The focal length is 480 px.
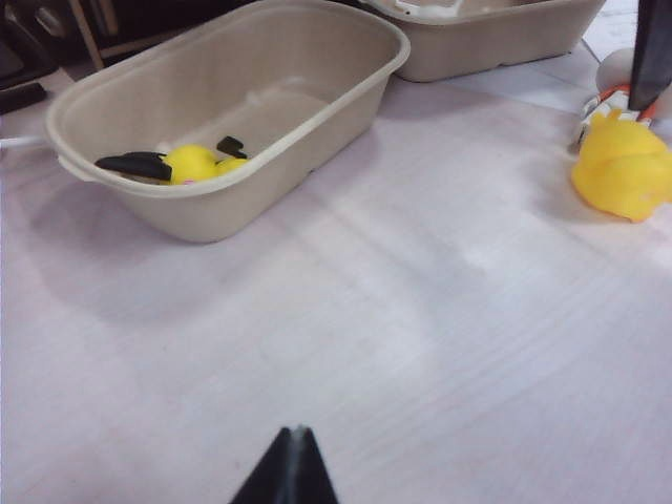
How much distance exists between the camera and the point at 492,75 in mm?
330

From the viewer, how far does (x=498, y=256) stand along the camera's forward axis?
222 millimetres

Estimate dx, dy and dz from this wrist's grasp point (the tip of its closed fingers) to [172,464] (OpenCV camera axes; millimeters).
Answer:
(-48, 33, 65)

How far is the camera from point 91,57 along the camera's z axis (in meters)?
0.254

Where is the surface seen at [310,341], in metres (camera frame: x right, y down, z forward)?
(-0.014, 0.036, 0.191)

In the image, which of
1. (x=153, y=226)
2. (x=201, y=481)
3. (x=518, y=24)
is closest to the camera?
(x=201, y=481)

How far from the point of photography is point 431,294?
0.207 meters

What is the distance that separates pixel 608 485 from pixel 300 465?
0.126 metres

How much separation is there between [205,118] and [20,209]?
0.107m

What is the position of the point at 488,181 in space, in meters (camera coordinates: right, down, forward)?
(0.077, -0.039, 0.257)

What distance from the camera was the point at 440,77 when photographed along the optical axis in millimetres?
320

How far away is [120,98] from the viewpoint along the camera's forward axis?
9.42 inches

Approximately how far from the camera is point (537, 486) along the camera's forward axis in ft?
0.514

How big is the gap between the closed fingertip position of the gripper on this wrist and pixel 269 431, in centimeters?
7.9

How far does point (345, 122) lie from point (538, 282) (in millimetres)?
121

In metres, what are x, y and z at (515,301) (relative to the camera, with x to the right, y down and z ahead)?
(0.073, 0.021, 0.205)

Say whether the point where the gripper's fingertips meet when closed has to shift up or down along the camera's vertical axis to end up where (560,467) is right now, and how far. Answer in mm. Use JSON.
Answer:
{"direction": "down", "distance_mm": 34}

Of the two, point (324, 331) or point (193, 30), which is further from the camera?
point (193, 30)

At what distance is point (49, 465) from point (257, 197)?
0.413ft

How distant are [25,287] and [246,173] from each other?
0.113 meters

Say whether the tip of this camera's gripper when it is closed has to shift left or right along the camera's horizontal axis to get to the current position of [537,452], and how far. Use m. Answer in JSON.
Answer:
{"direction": "right", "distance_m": 0.075}

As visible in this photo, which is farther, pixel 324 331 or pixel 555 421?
pixel 324 331

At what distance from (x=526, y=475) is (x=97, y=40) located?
0.280m

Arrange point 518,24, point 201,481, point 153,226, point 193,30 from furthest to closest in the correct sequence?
point 518,24 → point 193,30 → point 153,226 → point 201,481

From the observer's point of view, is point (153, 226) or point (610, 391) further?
point (153, 226)

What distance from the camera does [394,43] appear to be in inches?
10.37

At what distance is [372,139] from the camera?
0.923 feet
